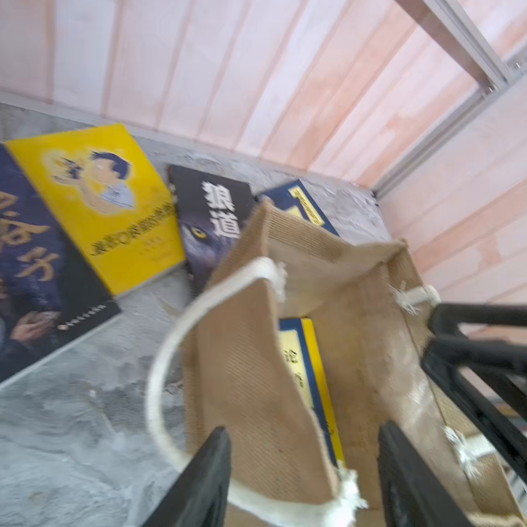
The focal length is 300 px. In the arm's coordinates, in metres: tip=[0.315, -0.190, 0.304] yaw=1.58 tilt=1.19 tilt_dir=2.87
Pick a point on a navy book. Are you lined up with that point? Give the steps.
Navy book: pixel (215, 202)
Spot straight below the gripper: (134, 481)
Gap right in the picture ≈ 0.007 m
Gap up in the picture ≈ 0.335 m
Picture right, in the arm's axes = (cos(yaw), sin(yaw)) = (cos(1.58), sin(1.58)) = (-0.009, 1.000)
Picture up, in the arm's axes = (-sin(yaw), cos(yaw)) = (-1.000, -0.009)
Move = gap right × picture right + gap up × picture up = 0.007 × (-0.009, 1.000) + 0.335 × (-1.000, -0.009) = (-0.335, 0.004) m
Goal = tip + move = (0.315, -0.190) + (-0.335, 0.004) = (-0.020, -0.186) m
Distance to move = √((-0.335)² + 0.004²) = 0.335 m
Lined up (within 0.02 m)? 0.335 ≥ 0.02, so no
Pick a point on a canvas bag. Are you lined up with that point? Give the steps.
Canvas bag: pixel (391, 388)
Spot straight below the gripper: (134, 481)
Gap right in the picture ≈ 0.198 m
Gap up in the picture ≈ 0.074 m
Picture right, in the arm's axes = (cos(yaw), sin(yaw)) = (cos(1.58), sin(1.58)) = (-0.009, 1.000)
Picture up, in the arm's axes = (-sin(yaw), cos(yaw)) = (-1.000, -0.009)
Move = gap right × picture right + gap up × picture up = 0.198 × (-0.009, 1.000) + 0.074 × (-1.000, -0.009) = (-0.076, 0.197) m
Goal = tip + move = (0.315, -0.190) + (-0.076, 0.197) = (0.239, 0.007) m
Distance to move = √((-0.076)² + 0.197²) = 0.211 m
Lined up (within 0.02 m)? 0.211 ≥ 0.02, so no
